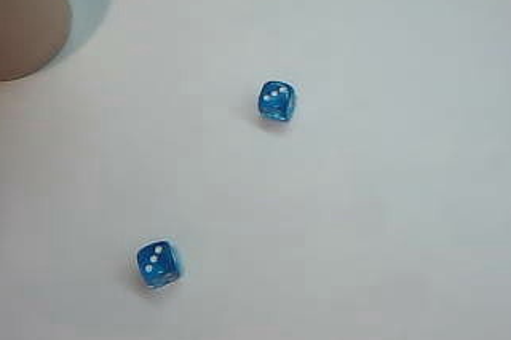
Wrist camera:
The true width of the blue die at (160, 265) is 13 mm.
The estimated depth of the blue die at (160, 265) from the camera is 246 mm.
